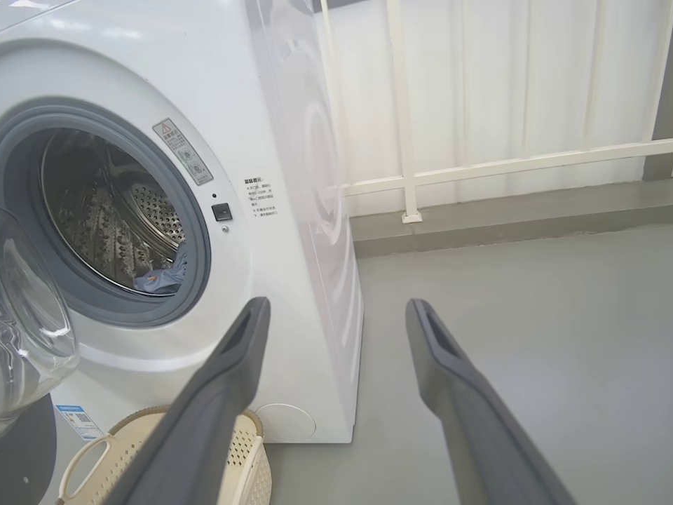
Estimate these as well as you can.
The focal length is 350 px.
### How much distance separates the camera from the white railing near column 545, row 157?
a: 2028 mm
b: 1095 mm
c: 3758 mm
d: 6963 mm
b

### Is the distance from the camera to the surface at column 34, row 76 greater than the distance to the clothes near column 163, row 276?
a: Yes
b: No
b

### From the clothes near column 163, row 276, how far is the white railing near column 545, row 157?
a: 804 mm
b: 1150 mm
b

